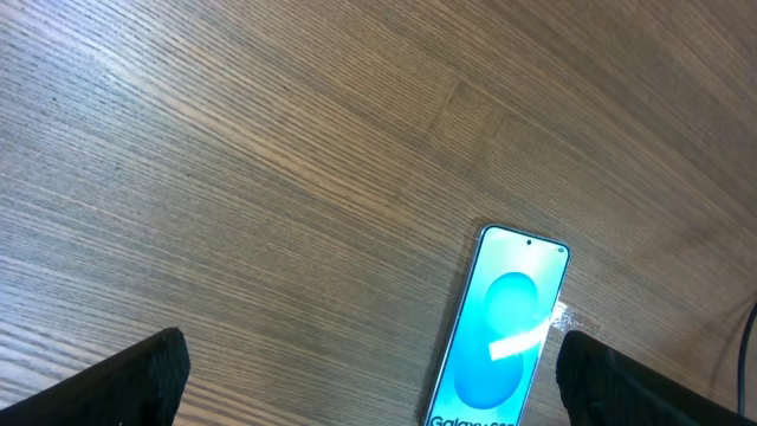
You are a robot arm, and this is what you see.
How far across, left or right, is the phone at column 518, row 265 from the jaws? No need to be exact.
9 cm right

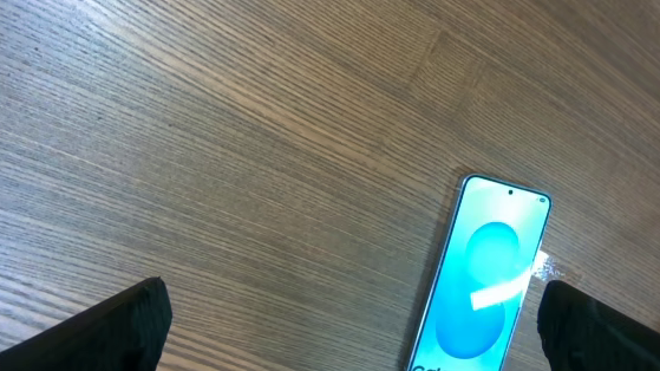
How far across, left or right, is the phone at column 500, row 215 from the jaws? No need to be exact.
9 cm right

